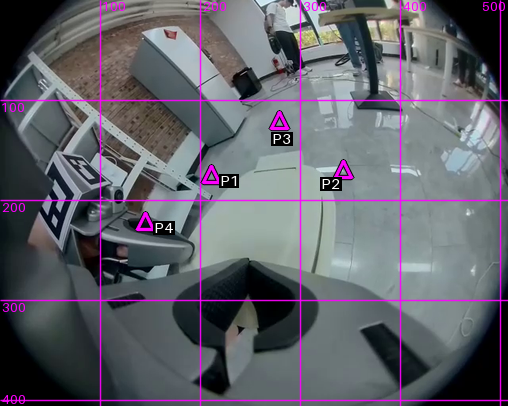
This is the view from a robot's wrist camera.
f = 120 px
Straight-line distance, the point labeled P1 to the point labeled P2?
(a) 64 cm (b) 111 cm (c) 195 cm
(b) 111 cm
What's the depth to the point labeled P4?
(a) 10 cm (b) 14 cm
(b) 14 cm
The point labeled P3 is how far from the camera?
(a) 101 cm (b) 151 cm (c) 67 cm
(a) 101 cm
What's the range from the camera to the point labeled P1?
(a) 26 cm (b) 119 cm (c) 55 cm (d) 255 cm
(b) 119 cm
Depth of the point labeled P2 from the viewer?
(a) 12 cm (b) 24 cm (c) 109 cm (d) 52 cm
(d) 52 cm
